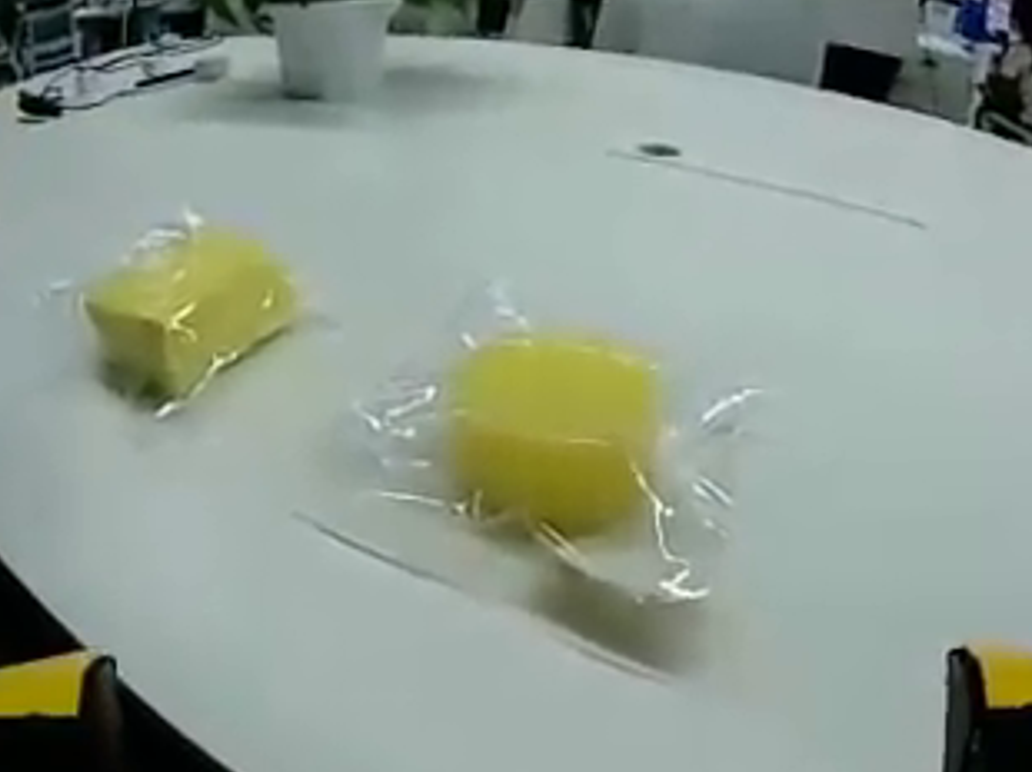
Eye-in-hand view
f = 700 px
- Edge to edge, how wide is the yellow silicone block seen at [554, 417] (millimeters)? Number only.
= 70
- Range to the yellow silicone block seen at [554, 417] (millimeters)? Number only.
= 233
